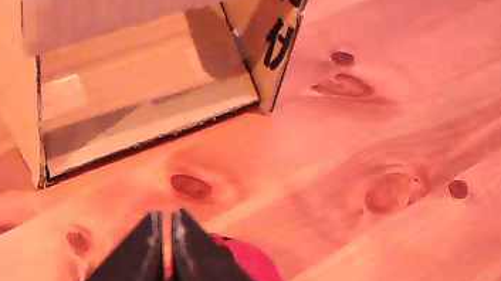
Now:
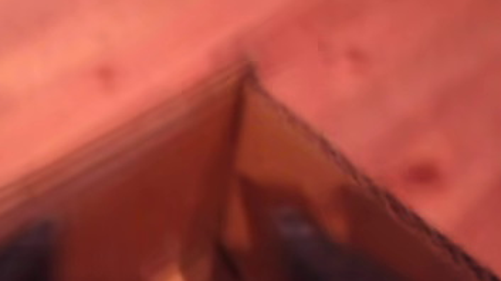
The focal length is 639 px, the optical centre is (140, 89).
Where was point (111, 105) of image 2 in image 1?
out of view
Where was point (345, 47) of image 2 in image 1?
out of view
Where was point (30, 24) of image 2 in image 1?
out of view
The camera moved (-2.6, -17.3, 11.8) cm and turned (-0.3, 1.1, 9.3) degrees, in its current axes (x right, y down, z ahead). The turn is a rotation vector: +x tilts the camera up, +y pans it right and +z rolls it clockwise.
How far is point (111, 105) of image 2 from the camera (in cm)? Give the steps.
Same point in image 1: out of view, so can't triangulate
Depth ~ 43.3 cm
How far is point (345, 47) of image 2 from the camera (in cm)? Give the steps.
Same point in image 1: out of view, so can't triangulate
Depth ~ 46.7 cm
